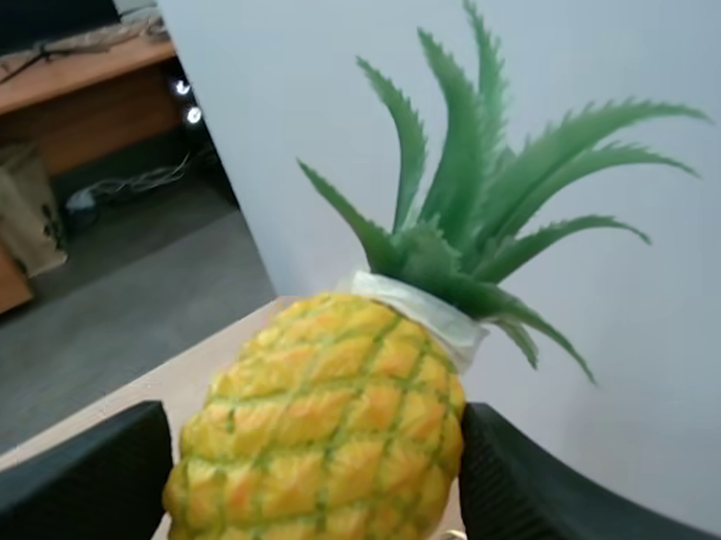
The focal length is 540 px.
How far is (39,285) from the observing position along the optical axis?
206.4 cm

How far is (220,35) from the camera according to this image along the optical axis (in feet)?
1.732

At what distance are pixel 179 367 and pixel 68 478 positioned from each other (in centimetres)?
57.1

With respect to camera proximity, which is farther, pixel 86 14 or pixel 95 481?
pixel 86 14

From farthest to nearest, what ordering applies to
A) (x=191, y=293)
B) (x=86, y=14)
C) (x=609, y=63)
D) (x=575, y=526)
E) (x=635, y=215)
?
(x=86, y=14) → (x=191, y=293) → (x=635, y=215) → (x=609, y=63) → (x=575, y=526)

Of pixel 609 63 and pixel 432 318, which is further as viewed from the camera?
pixel 609 63

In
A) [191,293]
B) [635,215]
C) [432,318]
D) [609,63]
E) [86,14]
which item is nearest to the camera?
[432,318]

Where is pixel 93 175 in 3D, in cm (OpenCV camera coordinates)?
(-117.2, -41.6, 239.6)

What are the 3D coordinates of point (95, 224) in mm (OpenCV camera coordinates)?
(-1155, -200, 2372)

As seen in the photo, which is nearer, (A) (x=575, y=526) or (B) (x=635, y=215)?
(A) (x=575, y=526)

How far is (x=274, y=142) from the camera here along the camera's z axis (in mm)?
567

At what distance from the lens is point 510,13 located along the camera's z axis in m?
0.240

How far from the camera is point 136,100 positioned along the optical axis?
2378mm

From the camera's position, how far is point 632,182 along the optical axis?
23.2 centimetres

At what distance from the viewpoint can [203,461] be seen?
0.094 m

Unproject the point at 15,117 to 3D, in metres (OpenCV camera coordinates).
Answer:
(-1.328, -0.590, 2.105)

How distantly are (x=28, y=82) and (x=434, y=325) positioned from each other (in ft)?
7.593

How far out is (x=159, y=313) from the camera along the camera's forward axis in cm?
180.4

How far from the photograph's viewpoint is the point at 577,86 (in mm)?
231

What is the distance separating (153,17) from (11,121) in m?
0.776

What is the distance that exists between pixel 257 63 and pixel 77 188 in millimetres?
2200

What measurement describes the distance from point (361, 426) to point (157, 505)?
1.96 inches

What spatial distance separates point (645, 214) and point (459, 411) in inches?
6.95
